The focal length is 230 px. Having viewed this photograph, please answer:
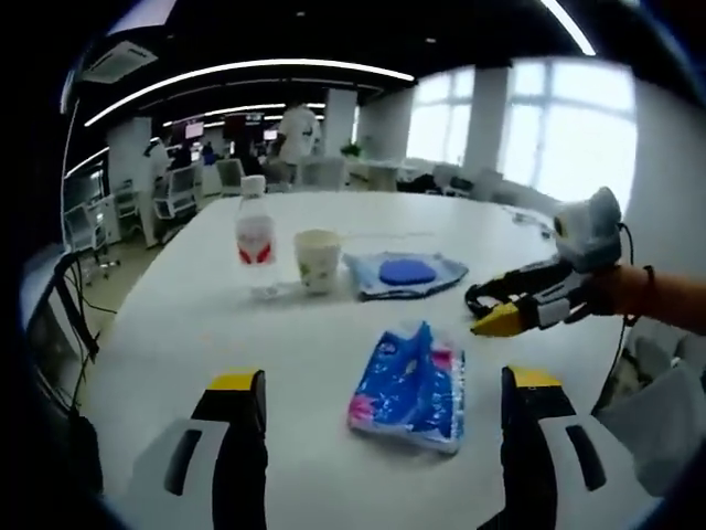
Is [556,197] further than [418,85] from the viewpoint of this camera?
No

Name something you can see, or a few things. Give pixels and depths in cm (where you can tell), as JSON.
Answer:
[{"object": "blue pouch", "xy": [406, 274], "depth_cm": 40.8}, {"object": "black cable", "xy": [478, 298]}, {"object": "paper cup", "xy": [318, 258], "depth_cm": 31.2}, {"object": "water bottle", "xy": [255, 234]}, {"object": "blue tissue pack", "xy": [409, 387], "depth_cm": 20.9}, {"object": "white worktop", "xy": [166, 331]}]

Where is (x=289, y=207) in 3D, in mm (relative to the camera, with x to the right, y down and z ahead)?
(-307, -230, 761)

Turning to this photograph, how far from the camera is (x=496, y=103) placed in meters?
2.174

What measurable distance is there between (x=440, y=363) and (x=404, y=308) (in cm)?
11.2

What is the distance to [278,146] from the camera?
2121 mm

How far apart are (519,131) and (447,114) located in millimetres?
1478

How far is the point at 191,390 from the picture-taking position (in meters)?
0.165

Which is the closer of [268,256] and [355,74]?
[268,256]

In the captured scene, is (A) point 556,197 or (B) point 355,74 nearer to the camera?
(A) point 556,197

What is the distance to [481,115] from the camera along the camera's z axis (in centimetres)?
246.8

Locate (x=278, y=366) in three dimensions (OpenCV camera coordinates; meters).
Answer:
(-0.107, 0.101, 0.225)

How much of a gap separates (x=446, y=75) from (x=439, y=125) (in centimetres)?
99.8

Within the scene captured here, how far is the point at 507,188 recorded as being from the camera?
7.778 ft

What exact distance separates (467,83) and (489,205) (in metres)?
2.832

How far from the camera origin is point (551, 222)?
4.323 ft

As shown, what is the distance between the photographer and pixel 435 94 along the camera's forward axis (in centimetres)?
319.3

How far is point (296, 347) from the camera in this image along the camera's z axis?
254 mm
